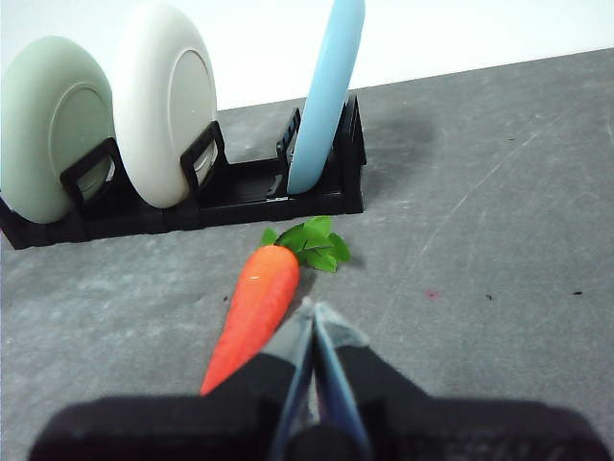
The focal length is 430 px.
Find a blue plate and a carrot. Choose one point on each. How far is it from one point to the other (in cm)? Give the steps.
Blue plate: at (342, 38), depth ≈ 32.1 cm
Carrot: at (267, 282), depth ≈ 29.9 cm
Difference across the image ≈ 18.6 cm
Depth difference = 32.1 - 29.9 = 2.2 cm
Distance = sqrt(difference across the image^2 + depth difference^2) = sqrt(18.6^2 + 2.2^2) = 18.7 cm
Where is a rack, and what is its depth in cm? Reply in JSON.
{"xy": [246, 191], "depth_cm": 49.2}
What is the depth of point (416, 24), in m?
0.685
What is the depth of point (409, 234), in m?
0.367
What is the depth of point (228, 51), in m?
0.756
